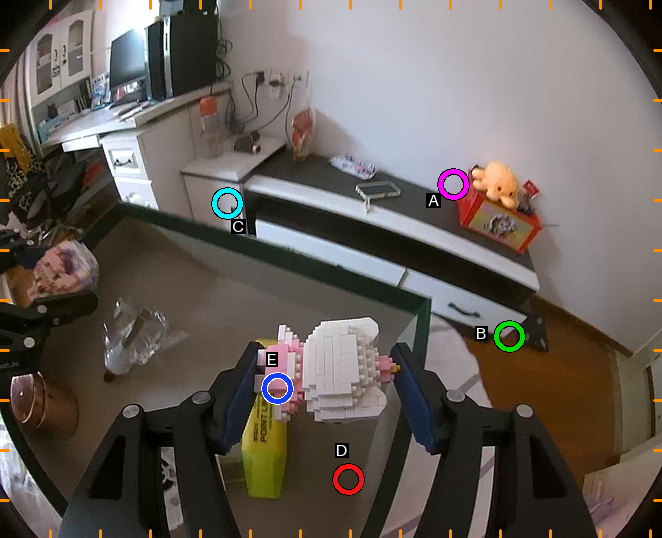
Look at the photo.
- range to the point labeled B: 1.03 meters.
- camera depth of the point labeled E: 0.09 meters.
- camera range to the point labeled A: 0.93 meters.
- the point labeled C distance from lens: 0.90 meters.
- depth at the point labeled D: 0.12 meters.
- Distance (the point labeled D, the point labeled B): 1.31 meters.
